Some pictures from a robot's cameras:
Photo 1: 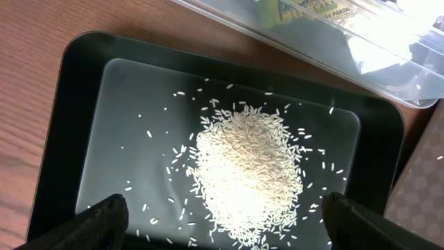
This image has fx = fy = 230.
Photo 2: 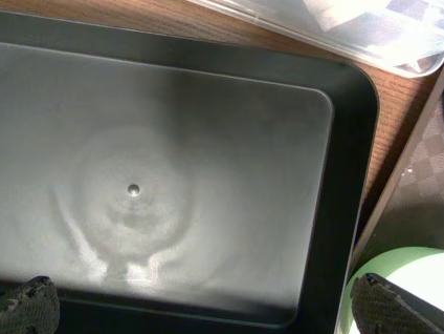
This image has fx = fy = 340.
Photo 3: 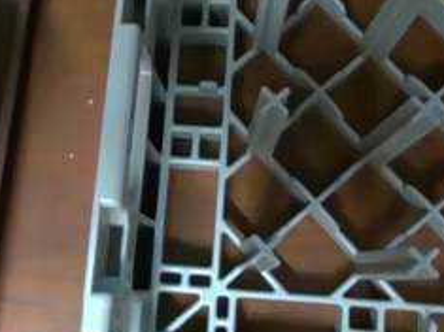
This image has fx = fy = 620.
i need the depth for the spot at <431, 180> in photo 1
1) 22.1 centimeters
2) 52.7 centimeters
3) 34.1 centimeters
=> 1) 22.1 centimeters
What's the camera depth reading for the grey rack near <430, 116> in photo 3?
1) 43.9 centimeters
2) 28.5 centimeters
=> 2) 28.5 centimeters
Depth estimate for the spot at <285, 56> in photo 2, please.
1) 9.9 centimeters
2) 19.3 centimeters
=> 2) 19.3 centimeters
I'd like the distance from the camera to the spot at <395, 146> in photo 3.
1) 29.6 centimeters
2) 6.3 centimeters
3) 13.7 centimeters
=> 1) 29.6 centimeters
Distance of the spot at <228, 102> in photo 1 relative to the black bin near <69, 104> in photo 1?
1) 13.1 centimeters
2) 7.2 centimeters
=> 1) 13.1 centimeters
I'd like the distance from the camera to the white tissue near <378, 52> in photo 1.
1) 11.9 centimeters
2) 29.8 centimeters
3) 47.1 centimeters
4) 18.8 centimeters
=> 4) 18.8 centimeters
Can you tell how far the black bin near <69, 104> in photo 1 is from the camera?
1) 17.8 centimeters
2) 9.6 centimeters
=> 1) 17.8 centimeters
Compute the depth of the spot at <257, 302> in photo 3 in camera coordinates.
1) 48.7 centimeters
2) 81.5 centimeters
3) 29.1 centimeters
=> 3) 29.1 centimeters
